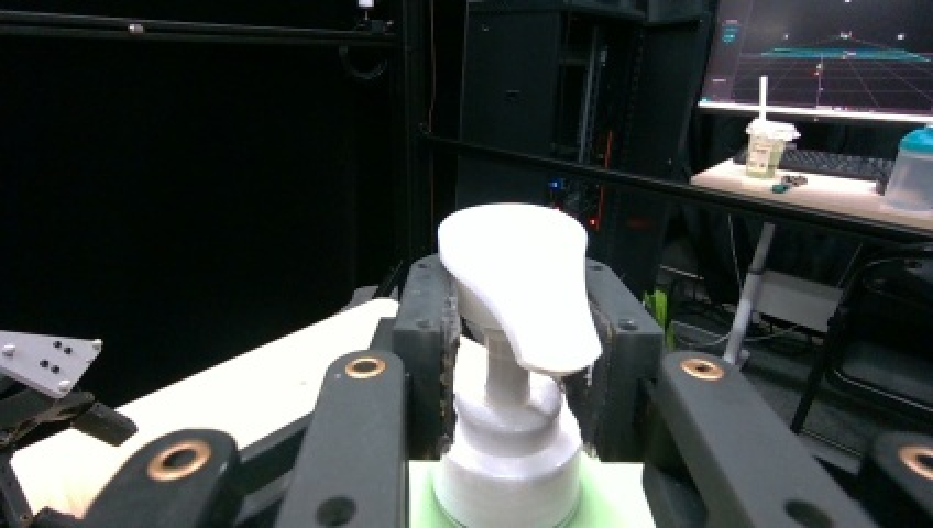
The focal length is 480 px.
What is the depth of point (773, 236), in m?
1.422
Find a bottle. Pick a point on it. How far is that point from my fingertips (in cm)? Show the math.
Where the fingertips would meet: at (503, 291), depth ≈ 11.2 cm
Bottle: at (907, 194), depth ≈ 93.1 cm
Ahead = object depth - fingertip depth = 93.1 - 11.2 = 81.9 cm
Right of the fingertips ≈ 85.8 cm
Down from the fingertips ≈ -14.2 cm
Total distance = √(ahead² + right² + down²) = √(81.9² + 85.8² + (-14.2)²) = 119.5 cm
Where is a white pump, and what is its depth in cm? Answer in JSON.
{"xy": [549, 331], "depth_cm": 8.1}
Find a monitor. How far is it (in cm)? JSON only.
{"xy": [841, 51], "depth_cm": 120.4}
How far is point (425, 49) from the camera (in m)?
1.488
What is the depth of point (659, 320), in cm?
139.7
